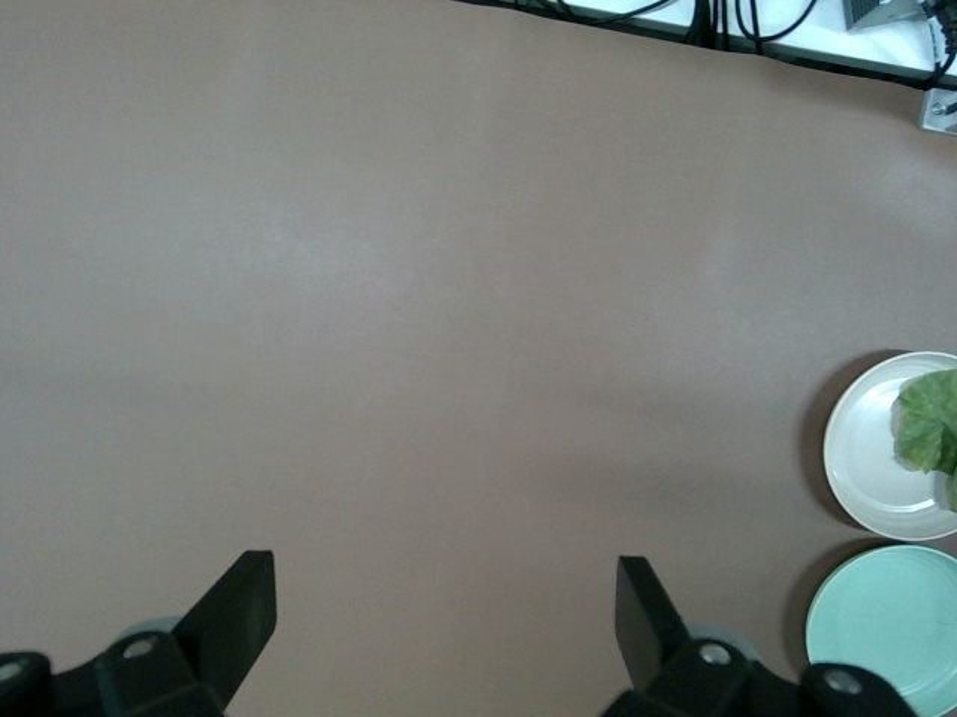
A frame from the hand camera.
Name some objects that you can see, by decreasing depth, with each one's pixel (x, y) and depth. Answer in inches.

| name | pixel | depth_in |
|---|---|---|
| light green plate | [891, 611] | 24.3 |
| white plate | [865, 475] | 23.9 |
| green lettuce leaf | [926, 426] | 23.6 |

